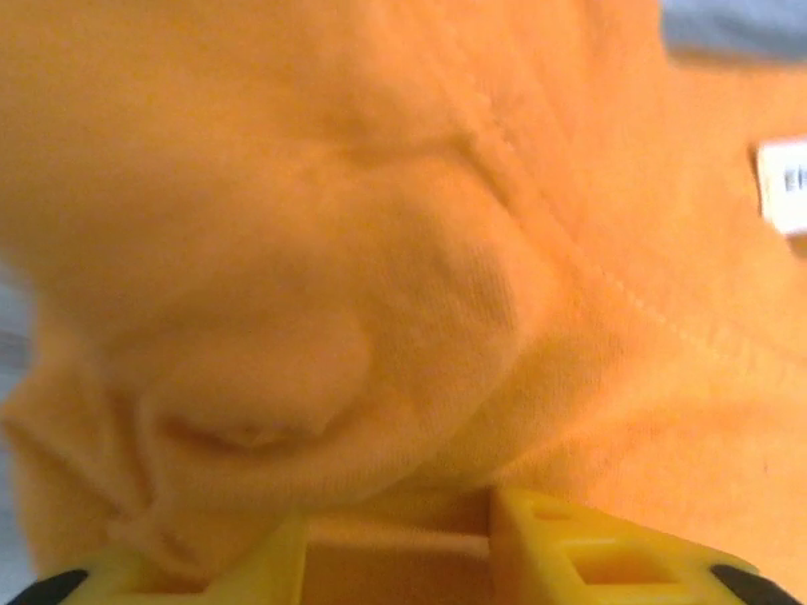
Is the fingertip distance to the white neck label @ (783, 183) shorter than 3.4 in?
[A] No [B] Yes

[A]

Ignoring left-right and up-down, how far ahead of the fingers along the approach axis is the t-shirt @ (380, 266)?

8 mm.

